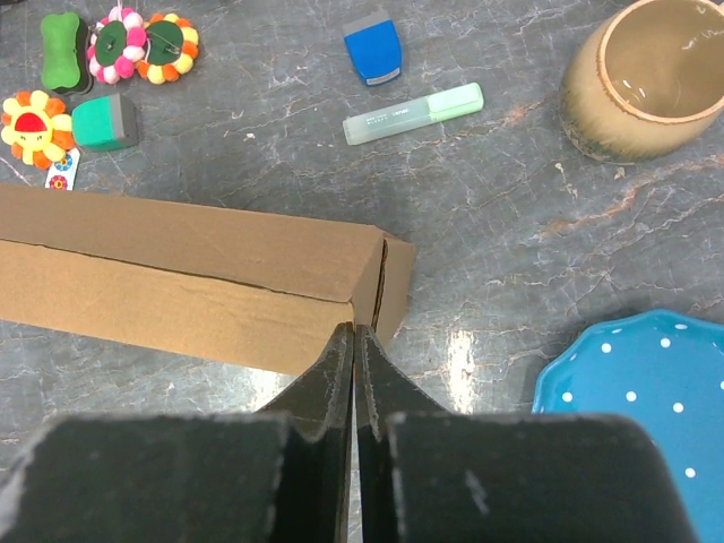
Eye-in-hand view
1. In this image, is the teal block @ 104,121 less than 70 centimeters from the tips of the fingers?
yes
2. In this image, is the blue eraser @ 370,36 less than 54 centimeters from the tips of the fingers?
yes
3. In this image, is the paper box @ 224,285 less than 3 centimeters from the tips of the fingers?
no
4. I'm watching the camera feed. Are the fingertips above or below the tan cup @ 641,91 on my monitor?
below
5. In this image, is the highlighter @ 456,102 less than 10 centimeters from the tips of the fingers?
no
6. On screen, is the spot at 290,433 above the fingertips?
no
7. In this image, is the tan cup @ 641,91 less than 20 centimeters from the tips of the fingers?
no
